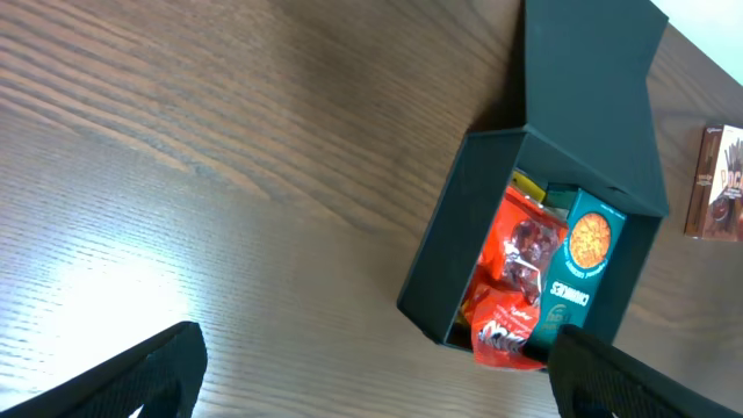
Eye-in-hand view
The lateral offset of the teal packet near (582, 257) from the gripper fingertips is 21 cm right.
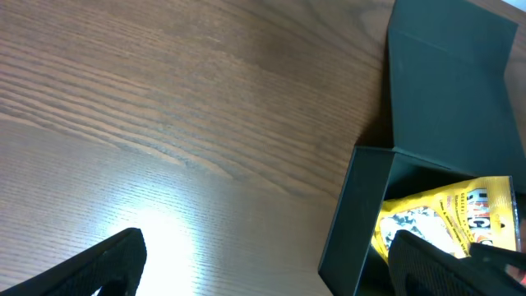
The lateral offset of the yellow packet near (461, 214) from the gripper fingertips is 24 cm right.
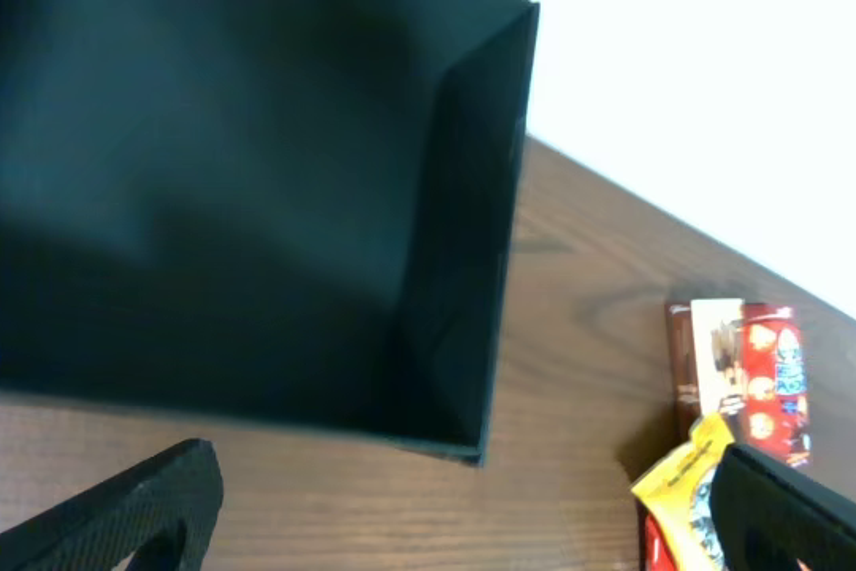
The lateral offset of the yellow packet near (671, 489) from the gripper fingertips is 13 cm right.
